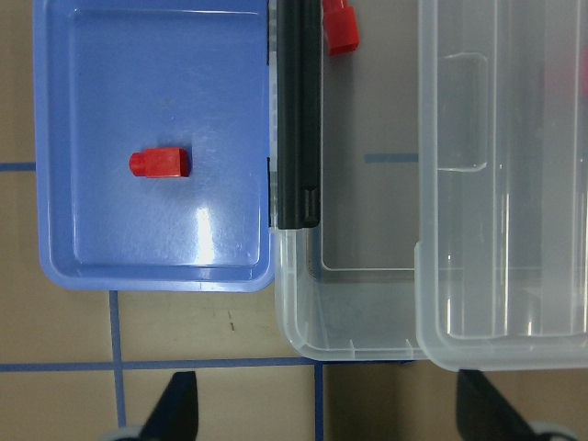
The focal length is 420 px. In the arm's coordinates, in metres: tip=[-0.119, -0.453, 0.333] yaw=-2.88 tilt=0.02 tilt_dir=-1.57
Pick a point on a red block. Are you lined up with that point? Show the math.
Red block: pixel (168, 161)
Going straight down, the gripper lands at: (306, 246)
Offset right in the image ≈ -0.149 m
Offset up in the image ≈ 0.098 m
Image right, in the arm's axes = (cos(yaw), sin(yaw)) = (cos(-2.88), sin(-2.88)) = (-0.966, -0.259)
Image up, in the arm's axes = (-sin(yaw), cos(yaw)) = (0.259, -0.966)
Move = offset right × image right + offset up × image up = -0.149 × (-0.966, -0.259) + 0.098 × (0.259, -0.966) = (0.169, -0.056) m
Target = tip + move = (-0.119, -0.453) + (0.169, -0.056) = (0.050, -0.509) m
Length of the move = √(0.169² + (-0.056)²) = 0.178 m
Lined up (within 0.02 m)? 0.178 ≥ 0.02, so no
